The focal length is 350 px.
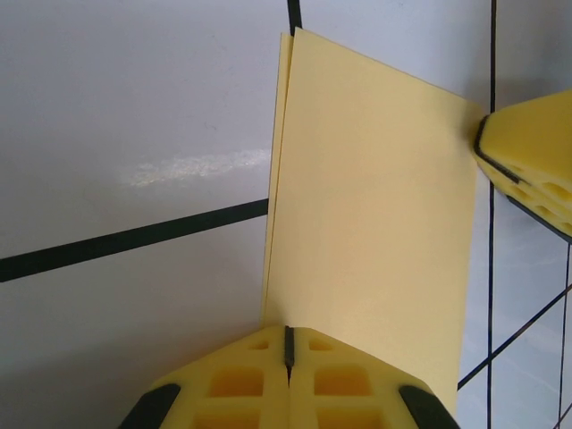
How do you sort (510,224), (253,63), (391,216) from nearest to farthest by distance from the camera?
(253,63)
(391,216)
(510,224)

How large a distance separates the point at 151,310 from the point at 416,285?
9.5cm

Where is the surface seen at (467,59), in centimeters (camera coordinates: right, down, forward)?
(6.9, -5.9, 13.2)

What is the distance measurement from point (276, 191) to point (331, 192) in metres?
0.018

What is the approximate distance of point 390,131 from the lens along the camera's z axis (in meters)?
0.111

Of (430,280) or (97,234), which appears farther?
(430,280)

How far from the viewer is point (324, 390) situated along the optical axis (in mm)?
73

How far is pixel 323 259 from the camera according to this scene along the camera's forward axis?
0.101 meters

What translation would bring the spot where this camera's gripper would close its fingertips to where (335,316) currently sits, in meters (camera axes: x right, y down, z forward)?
(0.014, -0.004, 0.013)

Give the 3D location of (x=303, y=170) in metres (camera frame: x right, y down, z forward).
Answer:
(0.005, -0.012, 0.093)

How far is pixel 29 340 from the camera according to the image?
63mm

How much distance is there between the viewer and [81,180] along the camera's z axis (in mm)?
65

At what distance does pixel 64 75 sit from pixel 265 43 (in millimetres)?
44

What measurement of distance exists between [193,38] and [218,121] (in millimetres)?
17

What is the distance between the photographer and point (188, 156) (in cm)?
7.6

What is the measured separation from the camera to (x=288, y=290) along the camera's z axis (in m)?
0.095

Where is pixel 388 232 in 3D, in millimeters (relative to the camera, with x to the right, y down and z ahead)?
(34, 5, 116)

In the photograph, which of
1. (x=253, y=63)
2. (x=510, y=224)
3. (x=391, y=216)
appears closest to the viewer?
(x=253, y=63)

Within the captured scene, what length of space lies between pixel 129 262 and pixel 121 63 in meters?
0.038

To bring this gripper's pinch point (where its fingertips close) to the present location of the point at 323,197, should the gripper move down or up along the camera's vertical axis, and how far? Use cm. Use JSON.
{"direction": "up", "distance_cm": 3.9}

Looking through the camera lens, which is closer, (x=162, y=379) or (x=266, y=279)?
(x=162, y=379)

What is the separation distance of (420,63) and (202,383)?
0.372 feet

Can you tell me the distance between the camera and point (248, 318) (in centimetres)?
8.9

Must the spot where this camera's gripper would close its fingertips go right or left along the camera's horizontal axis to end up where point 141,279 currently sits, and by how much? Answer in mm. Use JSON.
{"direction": "left", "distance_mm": 31}

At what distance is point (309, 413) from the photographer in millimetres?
56

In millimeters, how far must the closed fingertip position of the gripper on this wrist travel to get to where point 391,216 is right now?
53

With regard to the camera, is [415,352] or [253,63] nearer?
[253,63]
